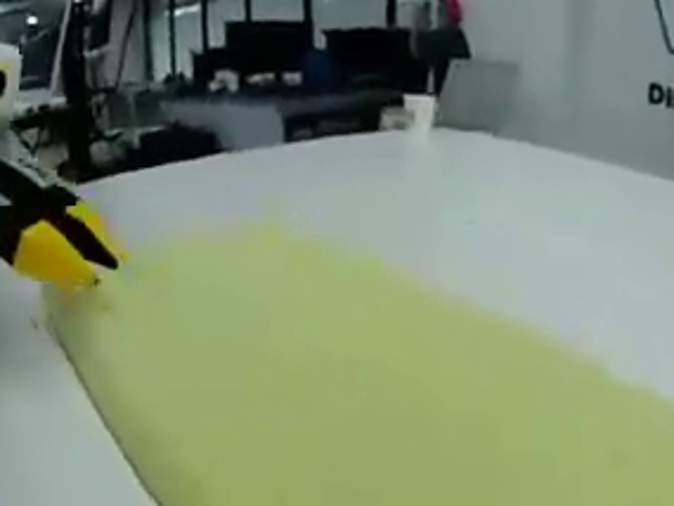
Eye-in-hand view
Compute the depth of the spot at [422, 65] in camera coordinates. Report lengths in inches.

104.1

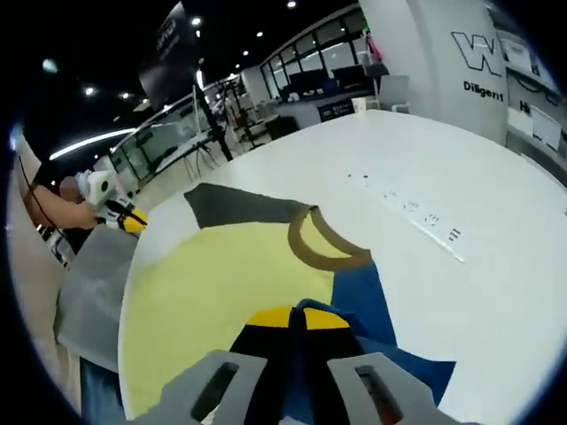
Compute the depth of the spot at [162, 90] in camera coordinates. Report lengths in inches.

22.3

